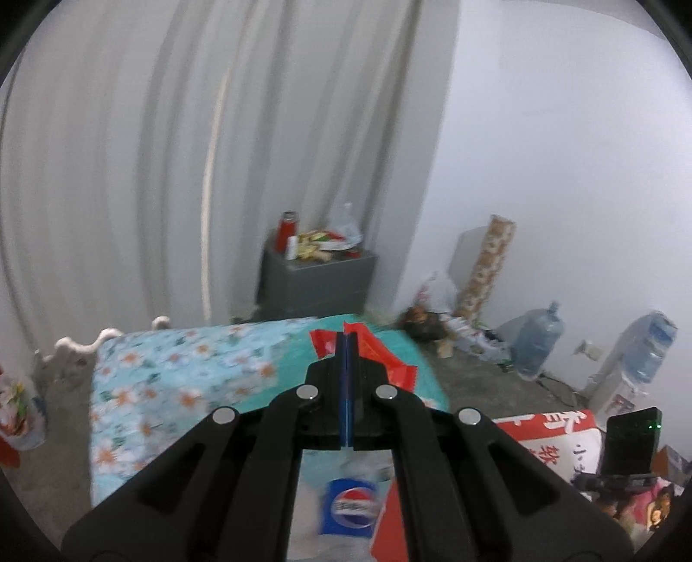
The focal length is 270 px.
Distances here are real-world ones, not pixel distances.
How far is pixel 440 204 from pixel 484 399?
109.2 cm

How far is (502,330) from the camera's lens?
1561mm

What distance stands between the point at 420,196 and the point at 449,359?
91.2 cm

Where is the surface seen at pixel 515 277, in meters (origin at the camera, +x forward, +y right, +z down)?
(1.456, 1.071, 0.011)

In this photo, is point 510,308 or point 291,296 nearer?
point 291,296

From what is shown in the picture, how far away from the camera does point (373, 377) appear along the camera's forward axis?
93 mm

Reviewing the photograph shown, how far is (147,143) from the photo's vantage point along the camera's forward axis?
2.268 ft

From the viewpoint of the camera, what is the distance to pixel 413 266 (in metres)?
1.52

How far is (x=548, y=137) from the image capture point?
112.9 cm

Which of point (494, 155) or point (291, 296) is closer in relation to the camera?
point (291, 296)

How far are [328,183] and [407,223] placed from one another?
490 mm

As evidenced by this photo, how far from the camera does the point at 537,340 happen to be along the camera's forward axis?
3.985ft

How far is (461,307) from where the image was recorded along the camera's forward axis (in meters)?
1.62

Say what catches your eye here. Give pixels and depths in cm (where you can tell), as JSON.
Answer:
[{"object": "red flask", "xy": [286, 227], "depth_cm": 117.4}, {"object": "red wrapper", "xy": [389, 359]}]

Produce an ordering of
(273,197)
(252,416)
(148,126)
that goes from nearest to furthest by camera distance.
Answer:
(252,416), (148,126), (273,197)

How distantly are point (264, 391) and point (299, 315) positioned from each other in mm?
819

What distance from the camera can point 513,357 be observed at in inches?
53.01

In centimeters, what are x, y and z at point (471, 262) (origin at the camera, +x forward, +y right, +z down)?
(171.1, 86.0, -9.4)
